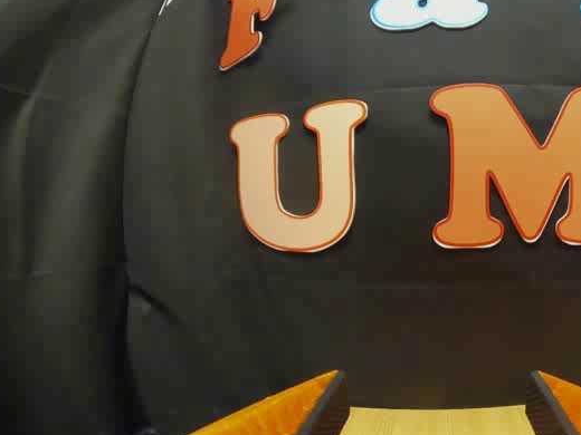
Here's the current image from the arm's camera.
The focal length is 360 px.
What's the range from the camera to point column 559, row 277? approx. 49.3 cm
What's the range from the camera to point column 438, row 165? approx. 59.0 cm
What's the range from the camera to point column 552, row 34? approx. 47.6 cm
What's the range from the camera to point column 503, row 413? approx. 51.7 cm
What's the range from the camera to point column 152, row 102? approx. 85.5 cm
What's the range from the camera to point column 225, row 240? approx. 78.5 cm
